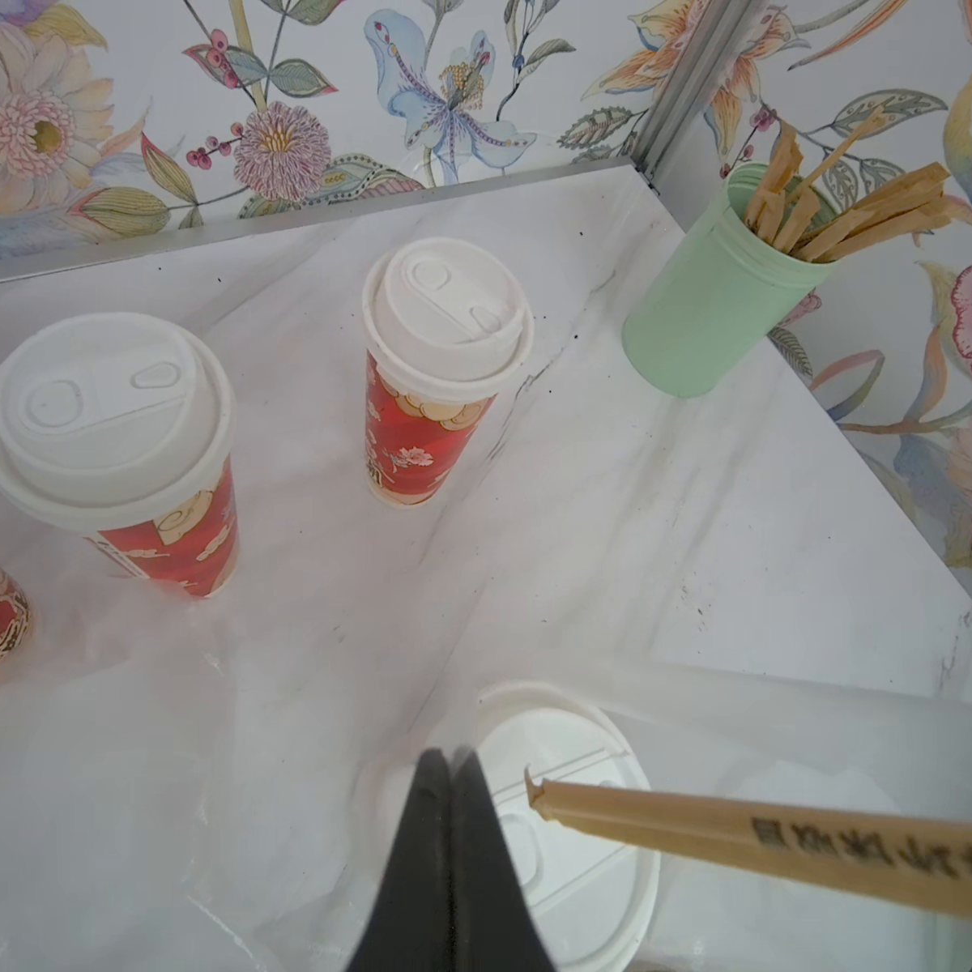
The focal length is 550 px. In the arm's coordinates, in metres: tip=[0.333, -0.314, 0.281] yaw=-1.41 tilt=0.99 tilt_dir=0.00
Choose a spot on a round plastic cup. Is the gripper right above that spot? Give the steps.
Round plastic cup: pixel (708, 310)
Going straight down, the gripper lands at: (347, 789)
Gap right in the image ≈ 0.250 m
Gap up in the image ≈ 0.311 m
Image right, in the arm's axes = (cos(yaw), sin(yaw)) = (cos(-1.41), sin(-1.41)) = (0.160, -0.987)
Image up, in the arm's axes = (-sin(yaw), cos(yaw)) = (0.987, 0.160)
Move = gap right × image right + gap up × image up = 0.250 × (0.160, -0.987) + 0.311 × (0.987, 0.160) = (0.347, -0.197) m
Goal = tip + move = (0.333, -0.314) + (0.347, -0.197) = (0.680, -0.511) m
Length of the move = √(0.347² + (-0.197)²) = 0.399 m
Lined up (within 0.02 m)? 0.399 ≥ 0.02, so no
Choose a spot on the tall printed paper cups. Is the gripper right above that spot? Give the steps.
Tall printed paper cups: pixel (422, 436)
Going straight down, the gripper lands at: (347, 789)
Gap right in the image ≈ 0.019 m
Gap up in the image ≈ 0.157 m
Image right, in the arm's axes = (cos(yaw), sin(yaw)) = (cos(-1.41), sin(-1.41)) = (0.160, -0.987)
Image up, in the arm's axes = (-sin(yaw), cos(yaw)) = (0.987, 0.160)
Move = gap right × image right + gap up × image up = 0.019 × (0.160, -0.987) + 0.157 × (0.987, 0.160) = (0.158, 0.006) m
Goal = tip + move = (0.333, -0.314) + (0.158, 0.006) = (0.491, -0.308) m
Length of the move = √(0.158² + 0.006²) = 0.158 m
Lined up (within 0.02 m)? 0.158 ≥ 0.02, so no
